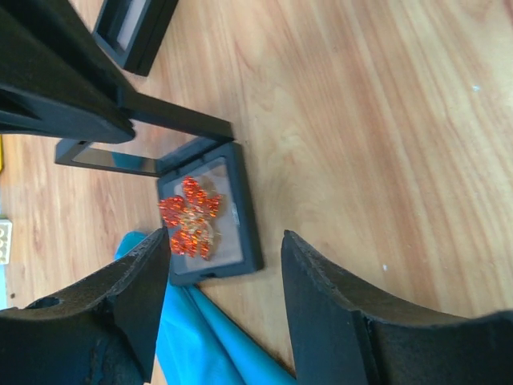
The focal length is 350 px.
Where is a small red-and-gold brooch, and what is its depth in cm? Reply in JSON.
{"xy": [191, 212], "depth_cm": 19.6}
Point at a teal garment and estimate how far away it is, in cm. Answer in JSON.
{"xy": [207, 352], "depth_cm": 19.8}
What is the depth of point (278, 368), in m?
0.183
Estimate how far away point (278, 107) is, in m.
0.190
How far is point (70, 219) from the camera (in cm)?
37.0
